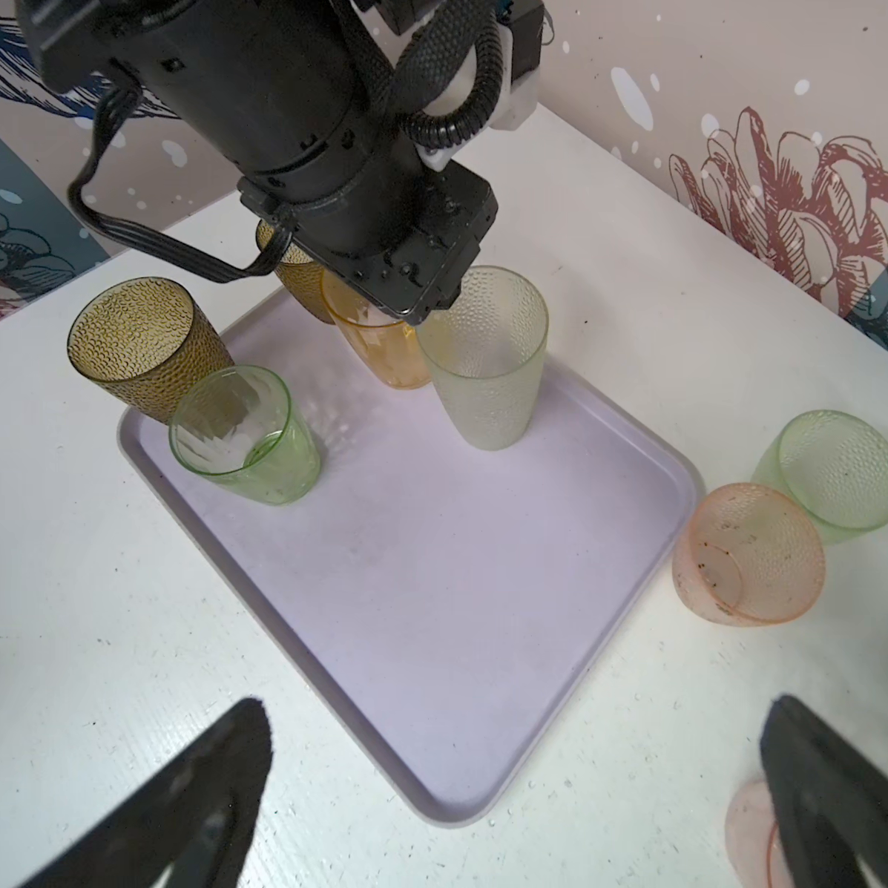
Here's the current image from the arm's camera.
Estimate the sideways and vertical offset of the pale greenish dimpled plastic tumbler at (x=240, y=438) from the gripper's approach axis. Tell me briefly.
Go 0.204 metres left and 0.083 metres down.

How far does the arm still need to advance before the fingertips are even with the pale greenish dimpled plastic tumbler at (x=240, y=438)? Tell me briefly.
About 0.274 metres.

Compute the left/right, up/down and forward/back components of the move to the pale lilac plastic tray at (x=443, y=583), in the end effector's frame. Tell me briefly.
It's 0.048 metres left, 0.153 metres down and 0.202 metres forward.

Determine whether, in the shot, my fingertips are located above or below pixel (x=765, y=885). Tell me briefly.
In the shot, the fingertips are above pixel (x=765, y=885).

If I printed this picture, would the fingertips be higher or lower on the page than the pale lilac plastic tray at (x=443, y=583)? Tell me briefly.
The fingertips are lower in the picture.

